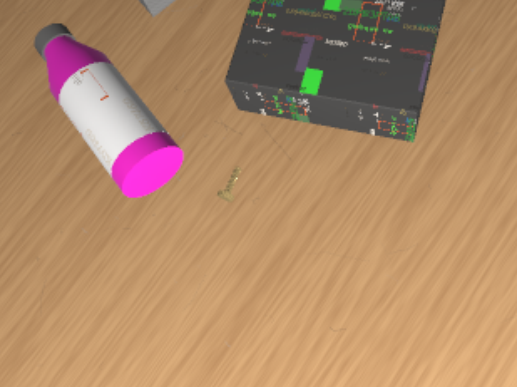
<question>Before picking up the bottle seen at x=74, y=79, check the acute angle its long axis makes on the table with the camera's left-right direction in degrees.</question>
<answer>Around 52 degrees.</answer>
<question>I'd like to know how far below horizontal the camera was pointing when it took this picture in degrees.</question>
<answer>Around 69 degrees.</answer>
